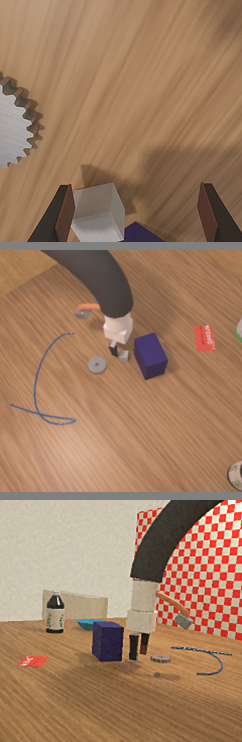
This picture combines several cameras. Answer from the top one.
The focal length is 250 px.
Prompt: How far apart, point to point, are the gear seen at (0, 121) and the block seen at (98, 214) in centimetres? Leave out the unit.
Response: 6.6

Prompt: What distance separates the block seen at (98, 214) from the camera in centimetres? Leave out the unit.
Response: 12.9

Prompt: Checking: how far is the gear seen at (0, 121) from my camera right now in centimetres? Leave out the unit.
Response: 11.9

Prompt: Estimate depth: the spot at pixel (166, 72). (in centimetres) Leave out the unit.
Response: 11.3

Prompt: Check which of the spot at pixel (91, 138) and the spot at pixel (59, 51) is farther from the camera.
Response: spot at pixel (91, 138)

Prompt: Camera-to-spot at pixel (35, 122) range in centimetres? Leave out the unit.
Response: 12.9

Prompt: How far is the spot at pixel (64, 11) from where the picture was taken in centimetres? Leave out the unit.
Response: 10.2

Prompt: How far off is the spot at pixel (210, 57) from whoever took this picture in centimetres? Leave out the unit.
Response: 10.9

